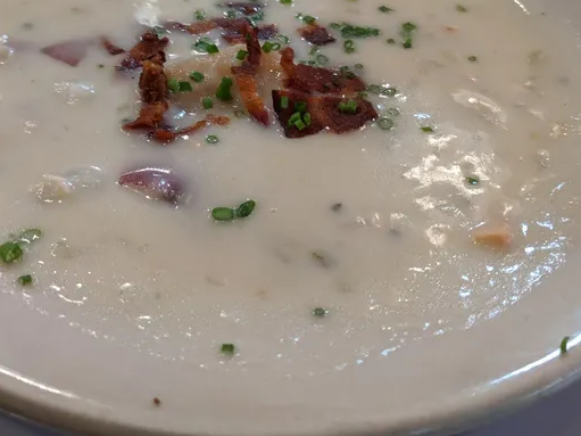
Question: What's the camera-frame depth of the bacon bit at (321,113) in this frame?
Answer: 11.6 in

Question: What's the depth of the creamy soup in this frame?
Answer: 11.3 in

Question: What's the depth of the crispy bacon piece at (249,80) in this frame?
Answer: 11.7 in

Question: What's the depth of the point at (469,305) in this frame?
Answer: 9.7 in

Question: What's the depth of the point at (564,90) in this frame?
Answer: 12.0 in

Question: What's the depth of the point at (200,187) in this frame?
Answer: 10.8 in

